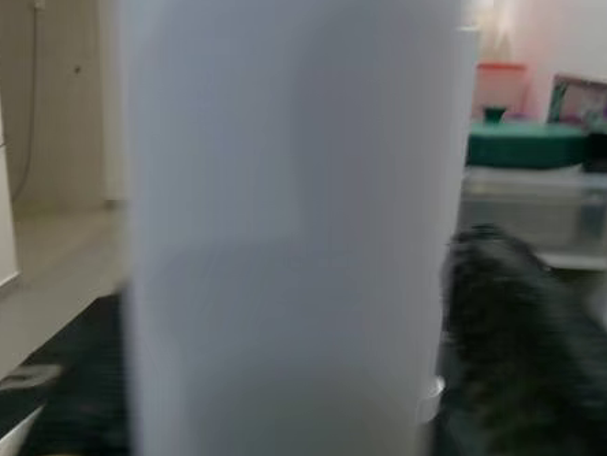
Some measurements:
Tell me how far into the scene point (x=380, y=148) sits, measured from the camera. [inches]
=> about 2.3 in
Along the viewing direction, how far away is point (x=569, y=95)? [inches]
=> about 41.1 in
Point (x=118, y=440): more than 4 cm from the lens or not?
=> yes
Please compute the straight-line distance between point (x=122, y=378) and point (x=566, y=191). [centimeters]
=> about 92.9 cm
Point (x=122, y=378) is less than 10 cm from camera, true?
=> yes
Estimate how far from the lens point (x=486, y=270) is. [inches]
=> about 3.1 in
